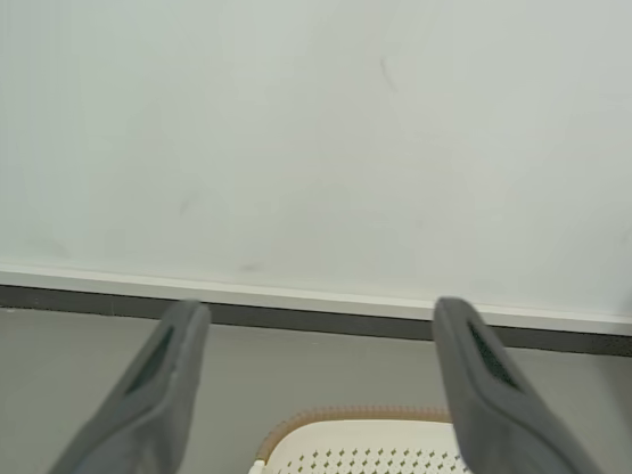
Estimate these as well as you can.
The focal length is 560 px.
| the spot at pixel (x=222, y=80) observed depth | 0.585 meters |
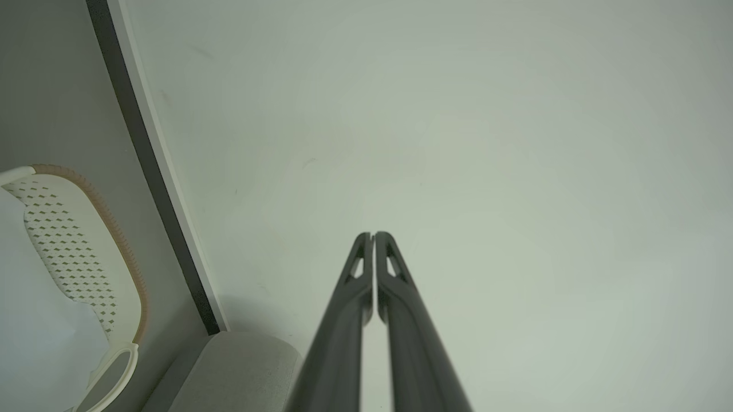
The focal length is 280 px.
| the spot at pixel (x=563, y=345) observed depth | 0.856 meters |
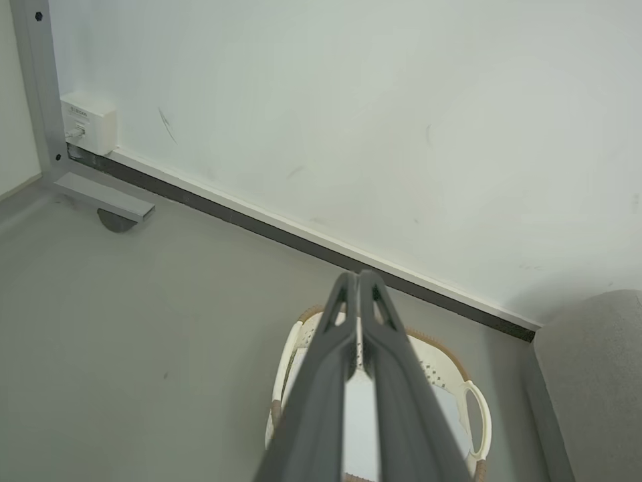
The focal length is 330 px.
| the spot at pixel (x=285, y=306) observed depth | 0.664 meters |
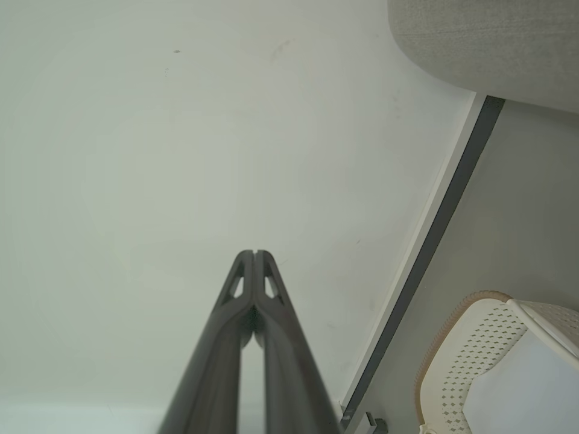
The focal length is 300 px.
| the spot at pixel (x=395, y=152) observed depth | 0.606 meters |
